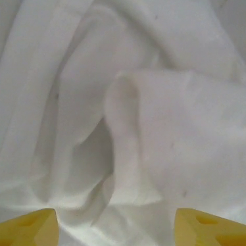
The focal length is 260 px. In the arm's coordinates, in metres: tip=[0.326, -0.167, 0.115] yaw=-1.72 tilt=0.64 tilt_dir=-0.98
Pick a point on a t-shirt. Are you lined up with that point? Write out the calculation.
T-shirt: pixel (164, 139)
Going straight down, the gripper lands at: (52, 175)
Offset right in the image ≈ 0.045 m
Offset up in the image ≈ 0.026 m
Image right, in the arm's axes = (cos(yaw), sin(yaw)) = (cos(-1.72), sin(-1.72)) = (-0.149, -0.989)
Image up, in the arm's axes = (-sin(yaw), cos(yaw)) = (0.989, -0.149)
Move = offset right * image right + offset up * image up = 0.045 * (-0.149, -0.989) + 0.026 * (0.989, -0.149) = (0.019, -0.048) m
Goal = tip + move = (0.326, -0.167) + (0.019, -0.048) = (0.345, -0.215) m
Length of the move = sqrt(0.019^2 + (-0.048)^2) = 0.052 m
Lined up (within 0.02 m)? 0.052 >= 0.02, so no
